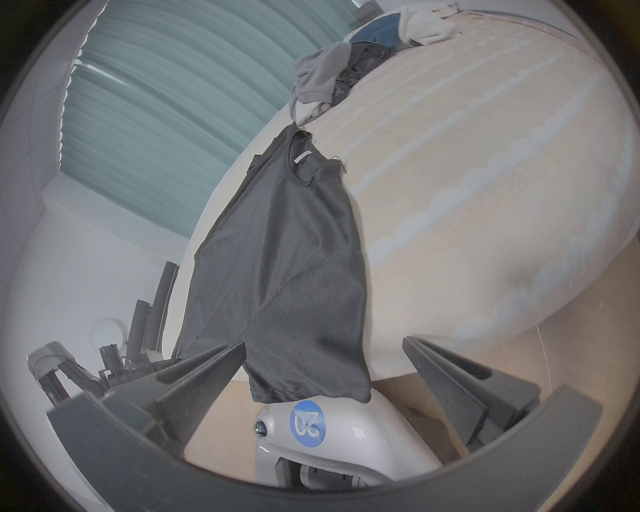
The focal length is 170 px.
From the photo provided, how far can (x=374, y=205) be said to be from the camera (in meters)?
0.142

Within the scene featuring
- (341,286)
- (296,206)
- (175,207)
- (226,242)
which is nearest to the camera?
(341,286)

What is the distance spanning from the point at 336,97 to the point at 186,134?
5.685ft

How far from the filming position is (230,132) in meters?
1.251

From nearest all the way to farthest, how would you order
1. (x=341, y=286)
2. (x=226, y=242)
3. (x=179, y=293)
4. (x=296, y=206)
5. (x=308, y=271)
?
1. (x=341, y=286)
2. (x=308, y=271)
3. (x=296, y=206)
4. (x=226, y=242)
5. (x=179, y=293)

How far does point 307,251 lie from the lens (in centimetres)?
17.1

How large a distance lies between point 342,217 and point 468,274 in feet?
0.365

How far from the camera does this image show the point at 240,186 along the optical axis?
1.464ft

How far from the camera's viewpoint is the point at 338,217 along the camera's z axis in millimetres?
160

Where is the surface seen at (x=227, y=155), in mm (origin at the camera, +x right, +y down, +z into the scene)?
(-913, -990, 1431)

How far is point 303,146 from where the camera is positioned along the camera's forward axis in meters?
0.290

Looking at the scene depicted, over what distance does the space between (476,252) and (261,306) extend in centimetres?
20.0

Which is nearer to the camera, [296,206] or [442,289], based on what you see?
[442,289]

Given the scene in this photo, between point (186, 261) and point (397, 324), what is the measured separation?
1100mm

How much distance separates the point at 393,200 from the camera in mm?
131

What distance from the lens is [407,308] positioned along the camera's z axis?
0.099m

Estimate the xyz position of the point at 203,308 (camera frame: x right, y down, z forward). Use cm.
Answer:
(-26.0, 11.8, 33.3)

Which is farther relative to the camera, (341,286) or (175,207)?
(175,207)

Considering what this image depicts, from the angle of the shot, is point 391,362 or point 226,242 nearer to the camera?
point 391,362

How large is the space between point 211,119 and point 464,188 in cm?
187.0

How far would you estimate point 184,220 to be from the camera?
200.3 centimetres

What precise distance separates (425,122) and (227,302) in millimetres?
363

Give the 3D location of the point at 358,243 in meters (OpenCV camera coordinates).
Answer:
(0.031, -0.011, 0.138)
